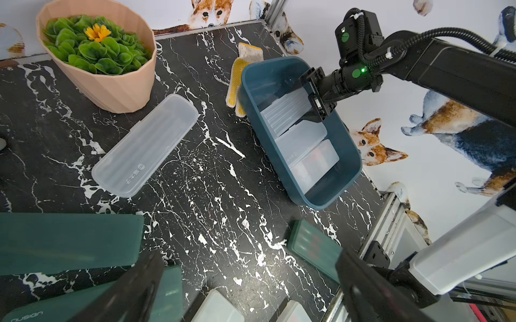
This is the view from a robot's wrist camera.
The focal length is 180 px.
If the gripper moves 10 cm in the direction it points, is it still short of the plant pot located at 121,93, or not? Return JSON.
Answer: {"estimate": true}
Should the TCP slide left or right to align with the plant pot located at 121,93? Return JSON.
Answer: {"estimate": "left"}
